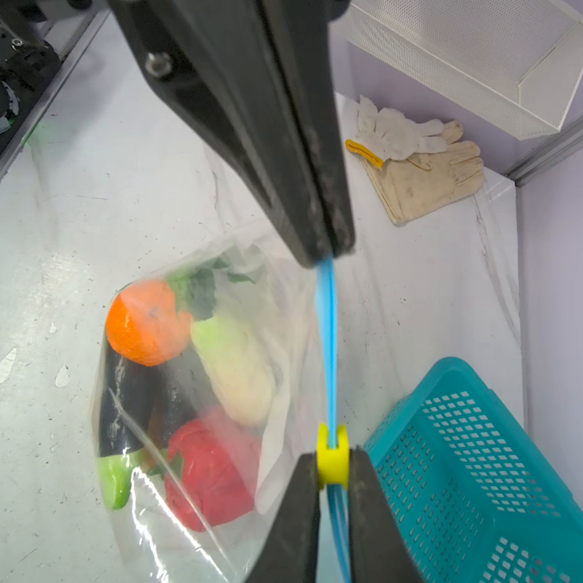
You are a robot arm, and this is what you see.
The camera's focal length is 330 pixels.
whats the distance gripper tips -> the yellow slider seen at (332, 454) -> 0.013m
